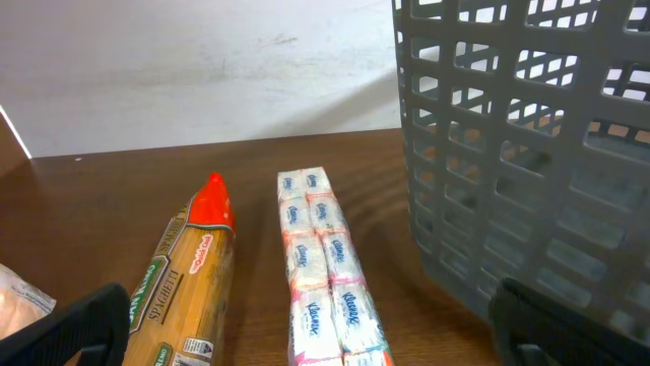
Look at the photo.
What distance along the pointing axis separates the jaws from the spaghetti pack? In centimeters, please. 14.5 cm
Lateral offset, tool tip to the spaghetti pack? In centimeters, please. left 12.0 cm
